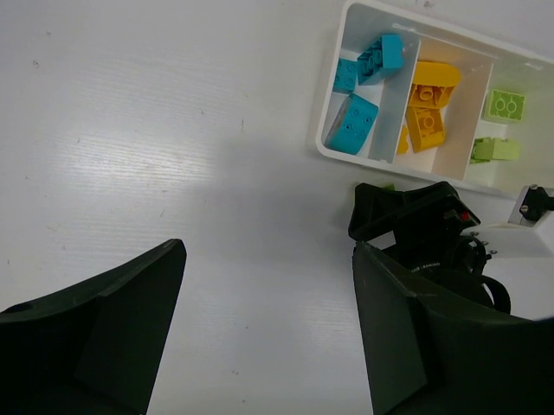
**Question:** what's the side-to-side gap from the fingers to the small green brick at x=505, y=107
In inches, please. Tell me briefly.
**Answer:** It's 11.1 inches to the right.

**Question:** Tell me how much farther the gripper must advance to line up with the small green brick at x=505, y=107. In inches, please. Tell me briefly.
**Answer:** About 10.9 inches.

